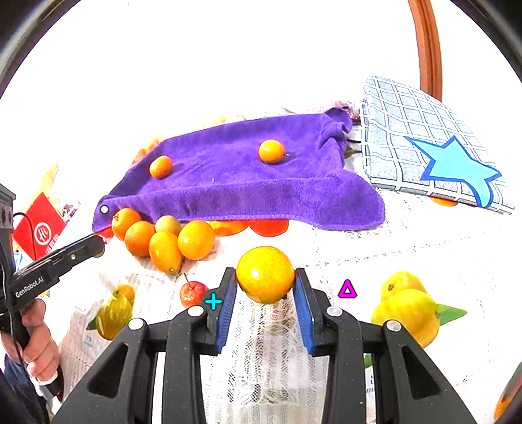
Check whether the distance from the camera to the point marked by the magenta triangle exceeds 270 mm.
Nope.
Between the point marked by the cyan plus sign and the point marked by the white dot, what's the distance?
274 mm.
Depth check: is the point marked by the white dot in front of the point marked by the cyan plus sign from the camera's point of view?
Nope.
